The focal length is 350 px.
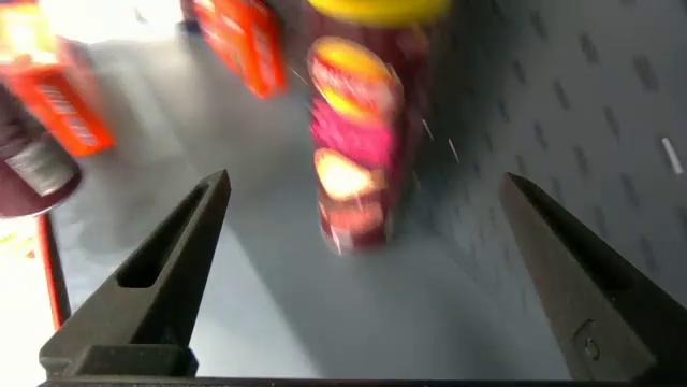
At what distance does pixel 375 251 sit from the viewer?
32.3 centimetres

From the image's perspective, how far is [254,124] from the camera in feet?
1.42

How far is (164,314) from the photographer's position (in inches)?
3.01

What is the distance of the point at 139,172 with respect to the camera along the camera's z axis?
372 mm

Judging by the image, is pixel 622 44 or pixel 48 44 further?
pixel 48 44

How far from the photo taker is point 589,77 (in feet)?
0.56

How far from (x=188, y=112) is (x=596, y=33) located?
0.41 m

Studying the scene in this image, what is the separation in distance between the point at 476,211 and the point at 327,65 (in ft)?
0.55

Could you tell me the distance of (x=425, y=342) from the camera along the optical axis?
0.27 metres

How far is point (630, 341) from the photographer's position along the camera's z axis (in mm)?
67

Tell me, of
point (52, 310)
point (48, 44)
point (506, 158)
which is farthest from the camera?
point (48, 44)

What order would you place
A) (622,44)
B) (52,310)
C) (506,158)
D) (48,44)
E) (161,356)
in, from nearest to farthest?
1. (161,356)
2. (622,44)
3. (506,158)
4. (52,310)
5. (48,44)

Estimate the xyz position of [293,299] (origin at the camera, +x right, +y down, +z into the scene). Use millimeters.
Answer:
(-40, 89, 294)

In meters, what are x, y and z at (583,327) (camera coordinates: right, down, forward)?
(0.056, 0.031, 0.080)

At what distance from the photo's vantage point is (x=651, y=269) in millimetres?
183

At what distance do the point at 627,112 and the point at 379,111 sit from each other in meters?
0.12

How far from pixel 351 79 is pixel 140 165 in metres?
0.29

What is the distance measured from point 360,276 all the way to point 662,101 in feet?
0.75

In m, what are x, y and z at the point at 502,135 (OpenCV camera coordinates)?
(0.106, -0.037, 0.229)

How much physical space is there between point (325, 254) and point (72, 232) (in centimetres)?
23.9

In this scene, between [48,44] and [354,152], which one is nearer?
[354,152]

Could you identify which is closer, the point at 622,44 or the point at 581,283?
the point at 581,283

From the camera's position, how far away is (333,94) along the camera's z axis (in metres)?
0.21
